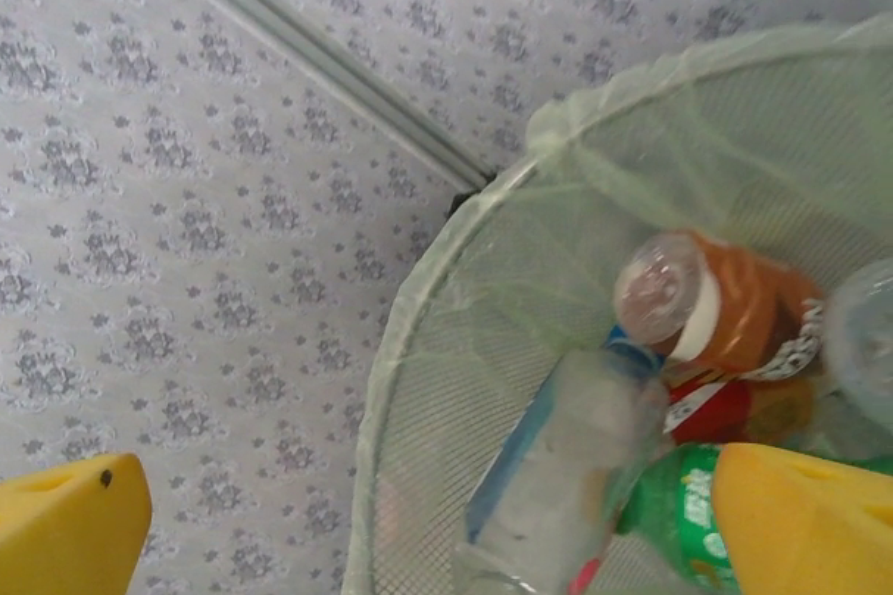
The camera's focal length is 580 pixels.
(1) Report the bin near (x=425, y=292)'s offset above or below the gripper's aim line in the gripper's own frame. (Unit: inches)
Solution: down: 2.1 in
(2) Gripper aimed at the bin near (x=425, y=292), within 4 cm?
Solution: no
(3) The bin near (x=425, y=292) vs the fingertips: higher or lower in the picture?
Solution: higher
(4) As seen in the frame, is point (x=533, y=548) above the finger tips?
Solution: no
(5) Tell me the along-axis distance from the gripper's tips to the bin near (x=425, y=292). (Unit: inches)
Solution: 6.4 in
